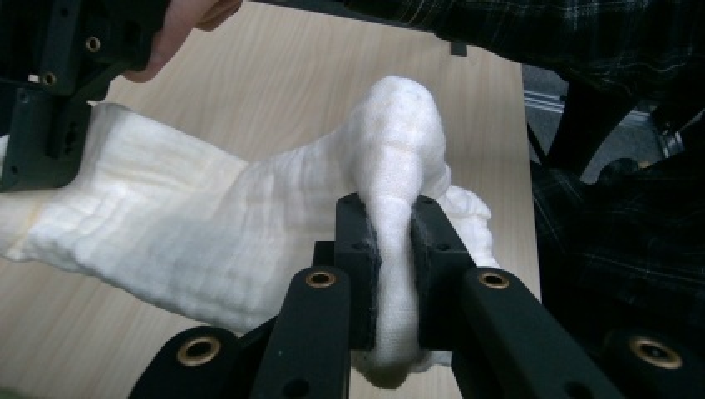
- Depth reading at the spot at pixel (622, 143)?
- The spot at pixel (622, 143) sits about 135.0 centimeters away.
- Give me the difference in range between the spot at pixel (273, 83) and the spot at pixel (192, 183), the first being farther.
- My estimate is 26.3 centimeters.
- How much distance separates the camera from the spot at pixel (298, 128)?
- Somewhere near 38.8 centimeters.
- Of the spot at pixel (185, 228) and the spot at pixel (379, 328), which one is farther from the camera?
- Looks like the spot at pixel (185, 228).
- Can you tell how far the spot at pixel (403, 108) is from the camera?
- That's 11.2 centimeters.
